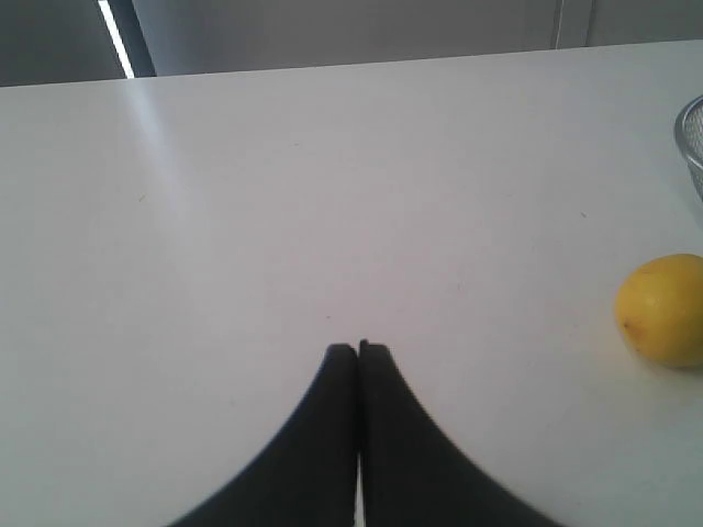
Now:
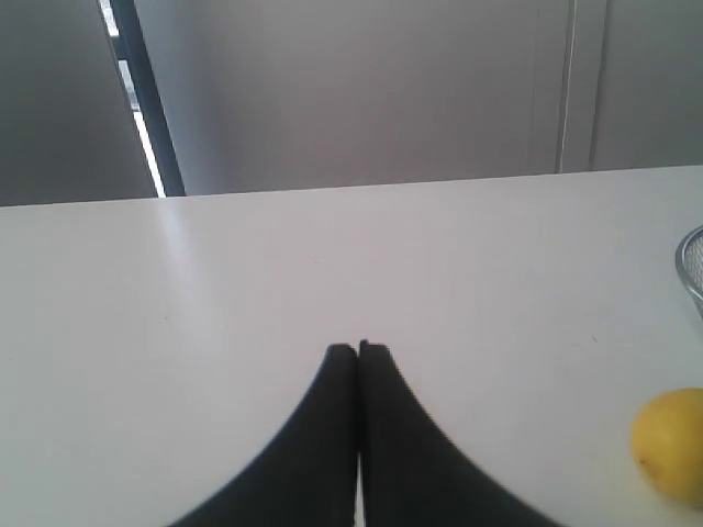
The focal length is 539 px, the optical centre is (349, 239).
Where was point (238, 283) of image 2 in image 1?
[216, 166]
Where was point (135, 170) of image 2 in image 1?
[101, 51]
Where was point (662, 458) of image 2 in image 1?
[647, 321]
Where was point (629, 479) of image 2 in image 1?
[611, 343]
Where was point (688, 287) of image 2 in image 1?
[686, 155]
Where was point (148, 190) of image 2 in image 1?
[115, 70]
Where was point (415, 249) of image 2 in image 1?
[402, 129]
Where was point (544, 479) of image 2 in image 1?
[525, 345]
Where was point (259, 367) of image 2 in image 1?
[240, 247]
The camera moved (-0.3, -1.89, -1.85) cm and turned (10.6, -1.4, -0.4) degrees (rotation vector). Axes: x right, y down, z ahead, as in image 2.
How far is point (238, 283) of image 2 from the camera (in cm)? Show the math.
Match in image 1: (216, 166)
Lens distortion: small
With the camera's turn undone = (216, 166) rotated by (-10.6, 1.4, 0.4) degrees = (231, 265)
Disparity in y = 265 - 283 = -18 px
Pixels from centre = 265 - 239 = 26 px
Depth = (focal length * move down - pixels from centre * move ahead) / disparity = (539 * (-1.89) - 26 * (-1.85)) / (-18) = (-1018.71 - (-48.1)) / (-18) = -970.61 / (-18) = 53.9 cm
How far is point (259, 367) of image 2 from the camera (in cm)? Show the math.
Match in image 1: (240, 247)
Lens distortion: small
With the camera's turn undone = (240, 247) rotated by (-10.6, 1.4, 0.4) degrees = (251, 347)
Disparity in y = 347 - 367 = -20 px
Pixels from centre = 347 - 239 = 108 px
Depth = (focal length * move down - pixels from centre * move ahead) / disparity = (539 * (-1.89) - 108 * (-1.85)) / (-20) = (-1018.71 - (-199.8)) / (-20) = -818.91 / (-20) = 40.9 cm
